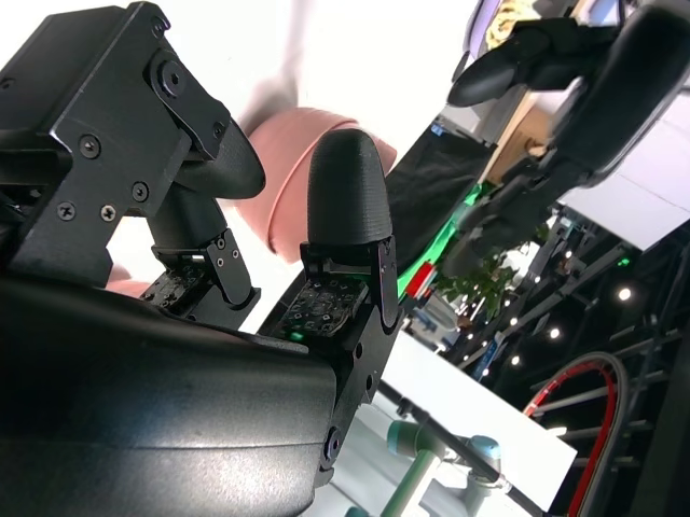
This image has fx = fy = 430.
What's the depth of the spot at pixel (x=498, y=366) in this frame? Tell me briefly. The distance between the lens and the spot at pixel (x=498, y=366) is 505.4 cm.
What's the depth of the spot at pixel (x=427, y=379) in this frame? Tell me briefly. The distance between the lens and the spot at pixel (x=427, y=379) is 208.7 cm.
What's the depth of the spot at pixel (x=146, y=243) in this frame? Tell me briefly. The distance between the lens and the spot at pixel (x=146, y=243) is 28.2 cm.
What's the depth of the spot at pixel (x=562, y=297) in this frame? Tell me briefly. The distance between the lens and the spot at pixel (x=562, y=297) is 475.6 cm.
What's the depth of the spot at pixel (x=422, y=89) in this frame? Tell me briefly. The distance between the lens and the spot at pixel (x=422, y=89) is 65.0 cm.
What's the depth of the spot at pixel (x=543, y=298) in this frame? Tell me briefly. The distance between the lens and the spot at pixel (x=543, y=298) is 484.8 cm.
